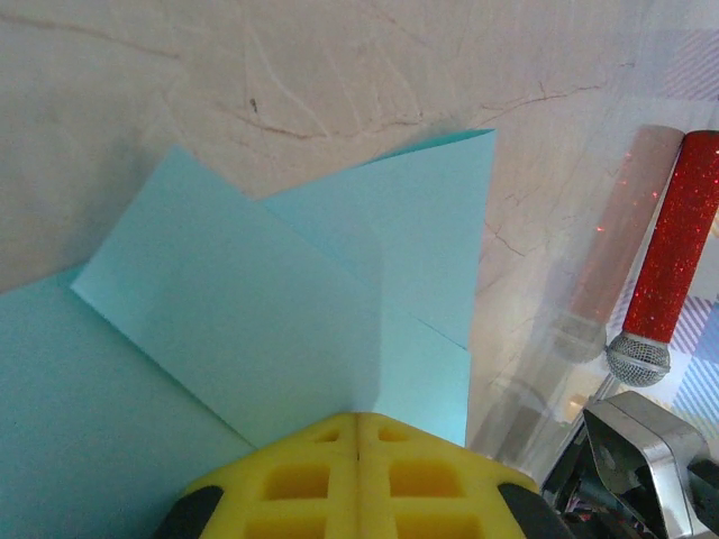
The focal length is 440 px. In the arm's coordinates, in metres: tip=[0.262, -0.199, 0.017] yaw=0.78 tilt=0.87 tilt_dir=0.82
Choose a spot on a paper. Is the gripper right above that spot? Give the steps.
Paper: pixel (106, 438)
Going straight down, the gripper lands at: (344, 430)
Gap right in the image ≈ -0.043 m
Gap up in the image ≈ 0.031 m
Image right, in the arm's axes = (cos(yaw), sin(yaw)) = (cos(0.78), sin(0.78)) = (0.711, 0.703)
Image up, in the arm's axes = (-sin(yaw), cos(yaw)) = (-0.703, 0.711)
Move = gap right · image right + gap up · image up = -0.043 · (0.711, 0.703) + 0.031 · (-0.703, 0.711) = (-0.052, -0.008) m
New position = tip + move = (0.262, -0.199) + (-0.052, -0.008) = (0.210, -0.207) m
Length of the move = √((-0.052)² + (-0.008)²) = 0.053 m
Lined up (within 0.02 m)? 0.053 ≥ 0.02, so no
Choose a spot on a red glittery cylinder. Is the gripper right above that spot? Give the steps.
Red glittery cylinder: pixel (690, 204)
Going straight down, the gripper lands at: (344, 430)
Gap right in the image ≈ 0.415 m
Gap up in the image ≈ -0.035 m (as if seen from straight overhead; perspective puts the point's pixel above the landing spot)
Image right, in the arm's axes = (cos(yaw), sin(yaw)) = (cos(0.78), sin(0.78)) = (0.711, 0.703)
Image up, in the arm's axes = (-sin(yaw), cos(yaw)) = (-0.703, 0.711)
Move = gap right · image right + gap up · image up = 0.415 · (0.711, 0.703) + (-0.035) · (-0.703, 0.711) = (0.320, 0.267) m
New position = tip + move = (0.262, -0.199) + (0.320, 0.267) = (0.582, 0.068) m
Length of the move = √(0.320² + 0.267²) = 0.417 m
Lined up (within 0.02 m)? 0.417 ≥ 0.02, so no
